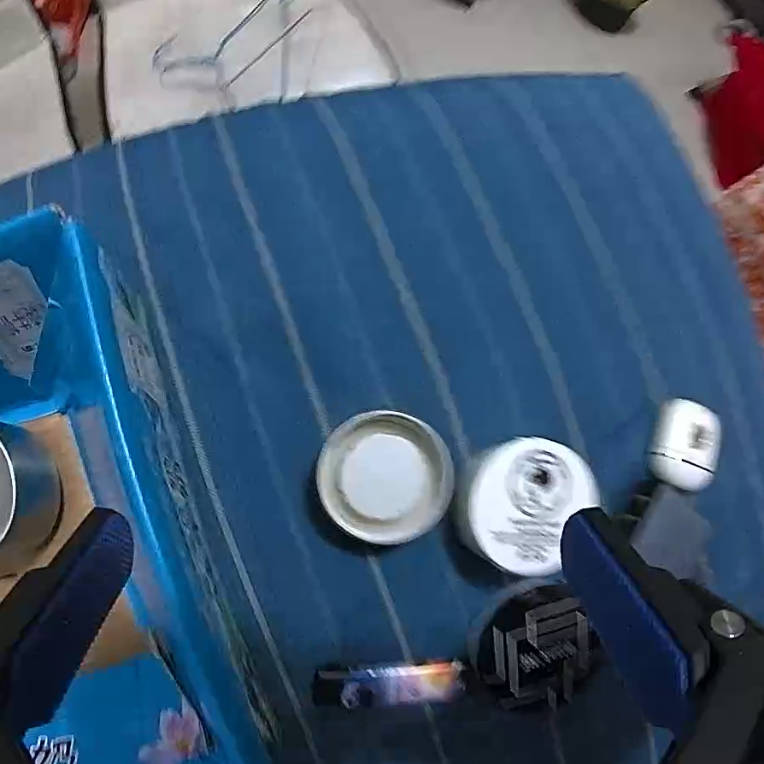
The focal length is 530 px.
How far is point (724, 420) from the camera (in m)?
0.28
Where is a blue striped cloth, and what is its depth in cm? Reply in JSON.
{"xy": [426, 223], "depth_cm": 29.4}
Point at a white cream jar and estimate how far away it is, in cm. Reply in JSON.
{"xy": [529, 501], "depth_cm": 23.1}
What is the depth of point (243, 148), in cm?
29.7
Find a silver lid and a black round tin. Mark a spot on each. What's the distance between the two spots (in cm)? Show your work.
Silver lid: at (384, 488), depth ≈ 24.2 cm
Black round tin: at (537, 646), depth ≈ 22.3 cm
Difference across the image ≈ 11.5 cm
Depth difference = 24.2 - 22.3 = 1.9 cm
Distance = √(difference across the image² + depth difference²) = √(11.5² + 1.9²) = 11.7 cm
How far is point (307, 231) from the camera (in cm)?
28.8
